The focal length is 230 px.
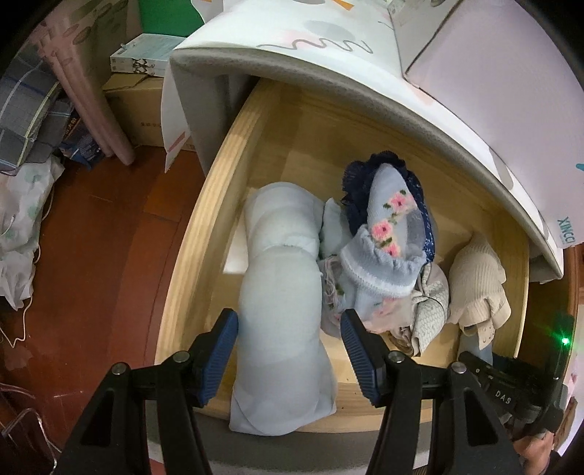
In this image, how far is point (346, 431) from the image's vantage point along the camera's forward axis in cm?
11.6

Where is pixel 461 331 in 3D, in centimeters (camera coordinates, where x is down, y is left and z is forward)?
(10.6, -22.9, 21.5)

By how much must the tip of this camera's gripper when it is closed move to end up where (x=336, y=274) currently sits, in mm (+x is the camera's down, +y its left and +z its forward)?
(-21, -30, 4)

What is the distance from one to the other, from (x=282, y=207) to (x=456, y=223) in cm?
26.0

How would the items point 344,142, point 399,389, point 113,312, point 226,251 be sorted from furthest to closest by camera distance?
point 113,312 → point 344,142 → point 226,251 → point 399,389

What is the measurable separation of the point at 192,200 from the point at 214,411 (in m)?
0.494

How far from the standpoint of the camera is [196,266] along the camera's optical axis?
0.387 ft

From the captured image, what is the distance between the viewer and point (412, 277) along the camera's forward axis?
118 millimetres

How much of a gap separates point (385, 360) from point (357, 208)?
0.112m

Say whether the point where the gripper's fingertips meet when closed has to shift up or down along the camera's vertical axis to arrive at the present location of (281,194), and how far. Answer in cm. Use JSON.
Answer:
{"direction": "up", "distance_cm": 7.4}

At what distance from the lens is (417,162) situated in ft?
0.812

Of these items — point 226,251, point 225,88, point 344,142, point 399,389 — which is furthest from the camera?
point 344,142

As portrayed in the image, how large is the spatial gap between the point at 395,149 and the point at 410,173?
10.8cm

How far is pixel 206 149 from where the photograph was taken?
16.3 cm

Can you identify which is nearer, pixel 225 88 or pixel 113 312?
pixel 225 88

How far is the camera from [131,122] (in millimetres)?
385

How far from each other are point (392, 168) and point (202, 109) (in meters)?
0.128

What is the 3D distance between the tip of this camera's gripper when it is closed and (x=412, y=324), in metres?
0.107

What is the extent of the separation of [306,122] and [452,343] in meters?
0.338

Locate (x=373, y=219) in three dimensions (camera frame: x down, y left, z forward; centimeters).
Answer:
(-1.8, -4.8, 11.9)

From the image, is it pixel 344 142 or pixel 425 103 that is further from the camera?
pixel 344 142

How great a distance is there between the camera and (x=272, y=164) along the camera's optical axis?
21.1 centimetres

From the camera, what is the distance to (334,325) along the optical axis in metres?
0.142

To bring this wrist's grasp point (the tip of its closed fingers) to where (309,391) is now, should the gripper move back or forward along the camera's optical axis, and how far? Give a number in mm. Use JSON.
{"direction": "back", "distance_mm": 23}

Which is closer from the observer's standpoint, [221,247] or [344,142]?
[221,247]

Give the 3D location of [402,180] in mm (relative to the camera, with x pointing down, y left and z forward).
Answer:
(-43, -69, 119)

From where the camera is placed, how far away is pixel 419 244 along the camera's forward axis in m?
0.121
